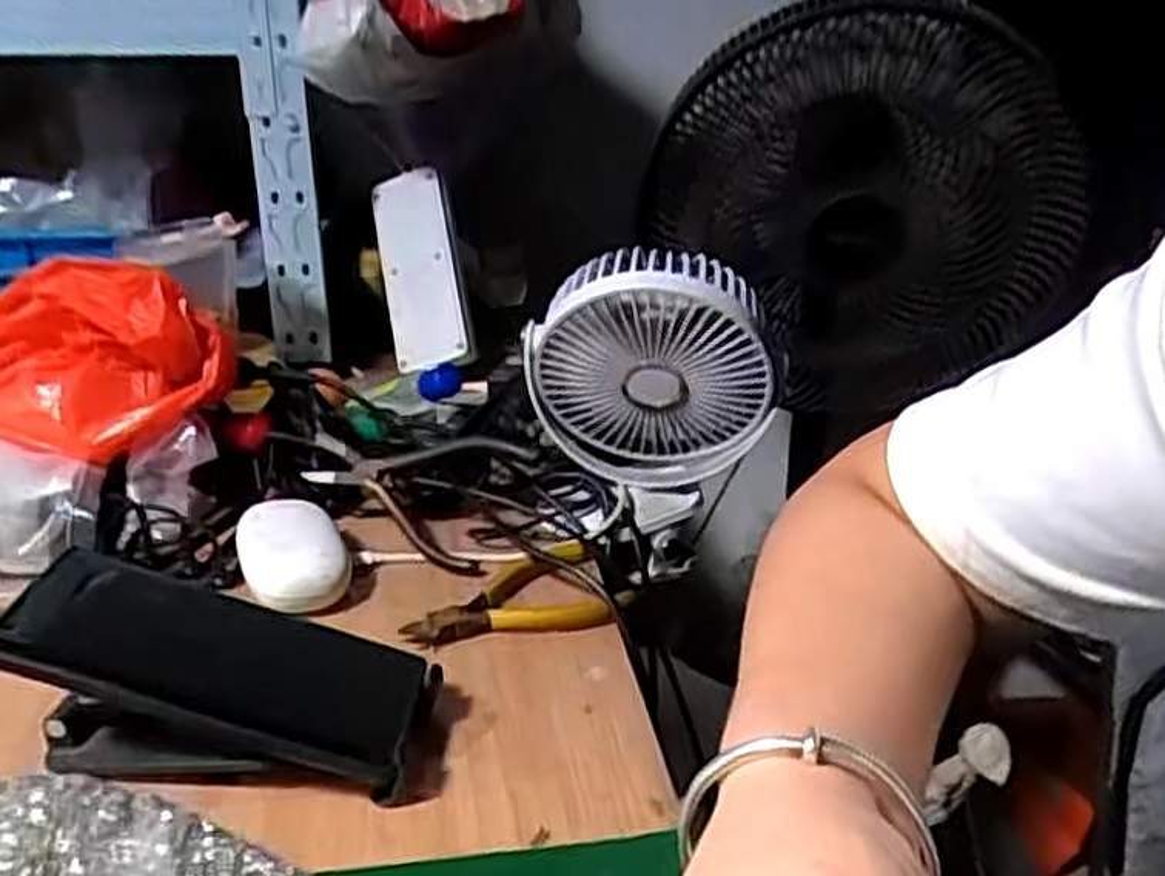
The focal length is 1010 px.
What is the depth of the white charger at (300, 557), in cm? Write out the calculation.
Edge pixels: (237, 557), (351, 557)
Actual span across the view ~ 6.4 cm
Span in pixels = 351 - 237 = 114 px
Distance from the camera = focal length * actual span / span in pixels = 1010 * 6.4 / 114 = 56.7 cm
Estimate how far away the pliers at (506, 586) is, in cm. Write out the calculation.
Edge pixels: (399, 633), (599, 595)
Actual span across the view ~ 11.1 cm
Span in pixels = sqrt((599 - 399)**2 + (633 - 595)**2) = 204 px
Distance from the camera = focal length * actual span / span in pixels = 1010 * 11.1 / 204 = 55.0 cm
